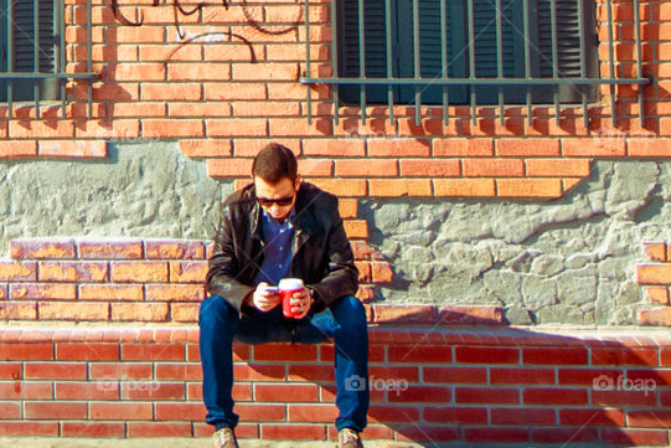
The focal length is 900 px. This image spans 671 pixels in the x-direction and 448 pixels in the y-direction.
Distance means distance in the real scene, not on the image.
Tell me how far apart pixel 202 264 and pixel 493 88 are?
1.50m

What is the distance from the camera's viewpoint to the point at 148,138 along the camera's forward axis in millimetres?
3900

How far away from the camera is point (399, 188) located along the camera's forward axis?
12.6ft

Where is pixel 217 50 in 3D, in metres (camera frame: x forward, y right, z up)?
(3.89, -0.51, 0.75)

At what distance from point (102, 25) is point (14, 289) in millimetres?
1199

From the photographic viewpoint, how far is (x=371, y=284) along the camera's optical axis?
387 centimetres

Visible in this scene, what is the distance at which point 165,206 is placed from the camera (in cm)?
390

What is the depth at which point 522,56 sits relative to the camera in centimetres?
402

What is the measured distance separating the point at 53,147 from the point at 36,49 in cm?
50

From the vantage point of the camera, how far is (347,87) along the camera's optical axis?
4.00 metres

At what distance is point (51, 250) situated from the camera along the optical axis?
12.8 ft

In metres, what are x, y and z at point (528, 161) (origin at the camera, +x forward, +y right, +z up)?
(3.84, 0.83, 0.27)

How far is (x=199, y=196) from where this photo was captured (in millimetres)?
3897

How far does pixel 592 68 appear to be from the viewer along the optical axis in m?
3.98

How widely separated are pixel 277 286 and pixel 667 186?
171cm

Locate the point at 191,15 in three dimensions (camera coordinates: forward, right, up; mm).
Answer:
(3895, -628, 909)

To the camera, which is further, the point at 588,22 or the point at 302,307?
the point at 588,22

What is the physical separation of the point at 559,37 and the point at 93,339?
2.42 meters

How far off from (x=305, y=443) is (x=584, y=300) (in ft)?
4.32
